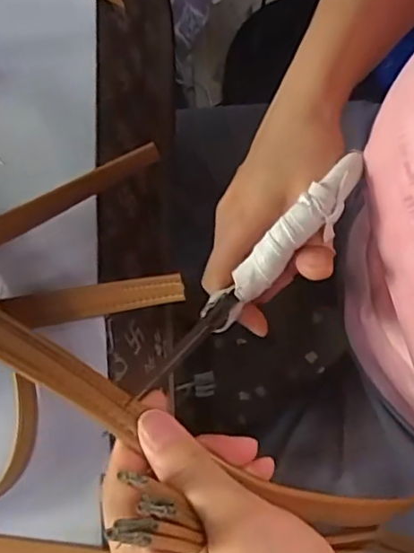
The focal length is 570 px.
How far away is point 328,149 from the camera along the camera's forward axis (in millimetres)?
304

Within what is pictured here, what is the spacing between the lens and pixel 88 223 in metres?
0.37

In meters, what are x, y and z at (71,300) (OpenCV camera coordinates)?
(-0.085, 0.015, 0.372)

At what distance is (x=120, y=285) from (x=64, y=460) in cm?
11.1

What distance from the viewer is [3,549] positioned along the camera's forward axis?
347 millimetres

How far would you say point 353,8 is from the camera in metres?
0.33

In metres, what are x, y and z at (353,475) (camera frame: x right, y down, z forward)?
(0.122, 0.164, 0.465)

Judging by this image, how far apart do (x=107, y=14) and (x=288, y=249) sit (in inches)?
9.77

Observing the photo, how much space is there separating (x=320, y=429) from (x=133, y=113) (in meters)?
0.30

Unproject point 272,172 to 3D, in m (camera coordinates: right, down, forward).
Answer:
(0.036, -0.055, 0.303)

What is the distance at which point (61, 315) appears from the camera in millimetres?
373

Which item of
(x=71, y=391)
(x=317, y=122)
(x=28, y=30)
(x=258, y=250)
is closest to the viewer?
(x=71, y=391)

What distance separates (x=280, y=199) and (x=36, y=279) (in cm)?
17.1

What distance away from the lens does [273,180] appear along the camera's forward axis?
11.86 inches

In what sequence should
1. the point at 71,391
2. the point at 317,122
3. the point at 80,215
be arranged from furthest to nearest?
the point at 80,215
the point at 317,122
the point at 71,391

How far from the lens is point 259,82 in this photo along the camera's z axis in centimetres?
118.4

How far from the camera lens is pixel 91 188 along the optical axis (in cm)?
35.2

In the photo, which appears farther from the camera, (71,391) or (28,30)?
(28,30)

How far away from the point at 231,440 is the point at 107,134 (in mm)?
239

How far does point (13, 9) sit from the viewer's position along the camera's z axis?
16.60 inches

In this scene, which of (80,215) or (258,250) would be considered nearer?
(258,250)

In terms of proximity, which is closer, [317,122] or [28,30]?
[317,122]

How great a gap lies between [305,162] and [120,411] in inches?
6.19
